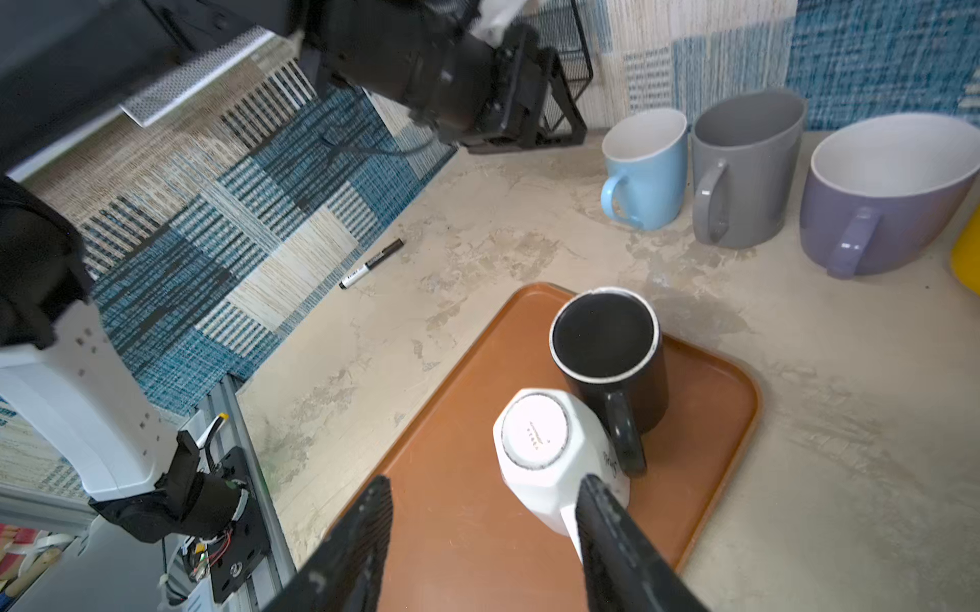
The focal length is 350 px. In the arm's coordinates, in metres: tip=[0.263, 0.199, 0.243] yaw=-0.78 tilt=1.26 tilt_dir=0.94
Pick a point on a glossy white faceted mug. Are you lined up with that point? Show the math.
Glossy white faceted mug: at (552, 455)
Going straight down, the gripper lands at: (619, 591)
Error right in the picture ≈ -0.007 m
Error up in the picture ≈ 0.052 m
Picture right, in the arm's axes = (cos(yaw), sin(yaw)) = (cos(-0.78), sin(-0.78)) = (0.711, -0.703)
Picture up, in the arm's axes = (-sin(yaw), cos(yaw)) = (0.703, 0.711)
Move = error right × picture right + error up × picture up = -0.007 × (0.711, -0.703) + 0.052 × (0.703, 0.711) = (0.032, 0.042) m
Goal = tip + move = (0.263, 0.199) + (0.032, 0.042) = (0.295, 0.241) m
Length of the move = √(0.032² + 0.042²) = 0.053 m
Lined up (within 0.02 m)? 0.053 ≥ 0.02, so no
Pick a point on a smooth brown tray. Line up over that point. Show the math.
Smooth brown tray: at (456, 529)
Going straight down, the gripper lands at: (619, 591)
Error right in the picture ≈ -0.134 m
Error up in the picture ≈ 0.049 m
Picture right, in the arm's axes = (cos(yaw), sin(yaw)) = (cos(-0.78), sin(-0.78)) = (0.711, -0.703)
Picture up, in the arm's axes = (-sin(yaw), cos(yaw)) = (0.703, 0.711)
Move = error right × picture right + error up × picture up = -0.134 × (0.711, -0.703) + 0.049 × (0.703, 0.711) = (-0.061, 0.129) m
Goal = tip + move = (0.263, 0.199) + (-0.061, 0.129) = (0.202, 0.328) m
Length of the move = √((-0.061)² + 0.129²) = 0.143 m
Lined up before moving (within 0.02 m)? 0.143 ≥ 0.02, so no
